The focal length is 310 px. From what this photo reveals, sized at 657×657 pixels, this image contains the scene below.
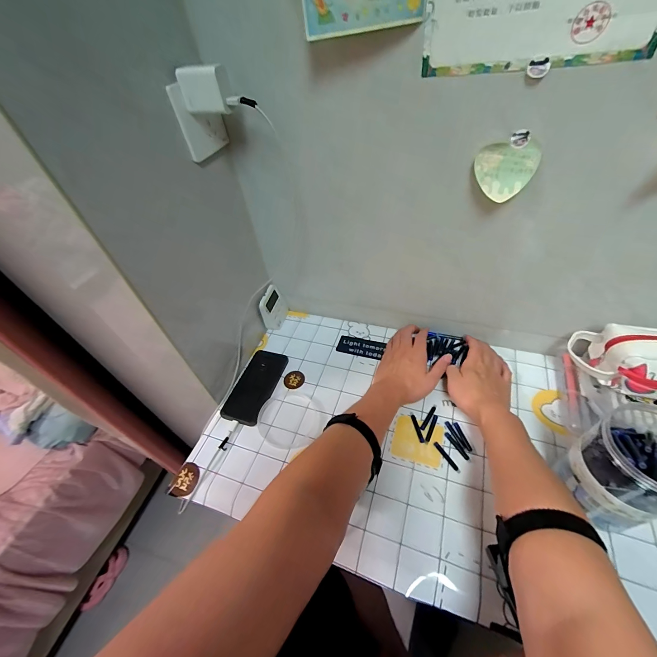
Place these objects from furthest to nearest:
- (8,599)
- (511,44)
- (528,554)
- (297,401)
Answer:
(8,599), (297,401), (511,44), (528,554)

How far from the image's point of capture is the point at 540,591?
0.839 ft

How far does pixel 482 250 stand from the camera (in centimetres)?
49.4

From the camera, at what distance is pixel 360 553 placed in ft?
1.336

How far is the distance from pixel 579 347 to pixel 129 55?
75.8 cm

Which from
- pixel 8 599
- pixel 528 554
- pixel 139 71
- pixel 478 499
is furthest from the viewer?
pixel 8 599

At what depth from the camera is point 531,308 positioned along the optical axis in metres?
0.543

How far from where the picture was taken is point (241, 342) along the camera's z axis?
608 mm

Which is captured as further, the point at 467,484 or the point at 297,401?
the point at 297,401

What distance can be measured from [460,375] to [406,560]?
0.269 metres

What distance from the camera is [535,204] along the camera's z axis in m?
0.414

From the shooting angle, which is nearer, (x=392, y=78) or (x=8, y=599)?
(x=392, y=78)

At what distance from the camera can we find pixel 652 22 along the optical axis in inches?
10.86

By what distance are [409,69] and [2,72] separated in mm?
381

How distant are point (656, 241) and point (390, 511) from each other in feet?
1.625

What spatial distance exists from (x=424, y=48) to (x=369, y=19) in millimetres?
67

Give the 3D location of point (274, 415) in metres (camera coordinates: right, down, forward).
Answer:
(-0.096, 0.154, 0.550)

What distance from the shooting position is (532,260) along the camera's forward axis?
1.574 ft

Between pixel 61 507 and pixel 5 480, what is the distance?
157mm

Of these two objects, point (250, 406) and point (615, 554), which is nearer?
point (615, 554)

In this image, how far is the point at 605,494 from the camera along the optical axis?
0.351 metres

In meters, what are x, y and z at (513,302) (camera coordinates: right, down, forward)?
(0.327, -0.047, 0.550)

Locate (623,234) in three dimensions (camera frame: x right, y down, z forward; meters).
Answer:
(0.383, -0.122, 0.405)
